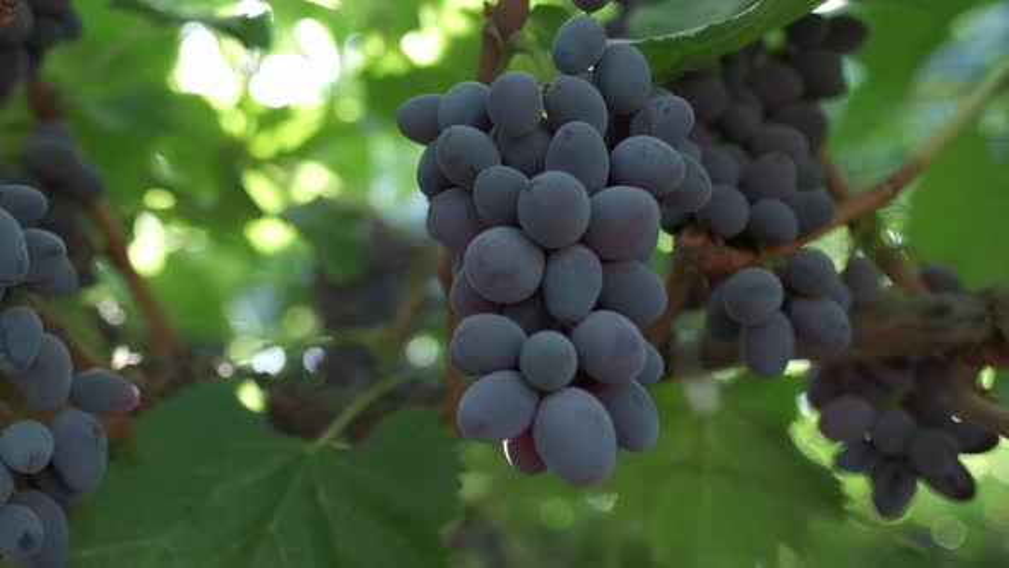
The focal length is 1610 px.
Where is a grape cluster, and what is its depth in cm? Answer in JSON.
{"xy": [896, 414], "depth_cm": 61.3}
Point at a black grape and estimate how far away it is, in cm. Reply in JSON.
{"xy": [575, 437], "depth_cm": 43.9}
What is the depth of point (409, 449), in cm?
64.0
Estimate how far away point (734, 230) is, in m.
0.571
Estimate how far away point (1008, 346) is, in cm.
58.0
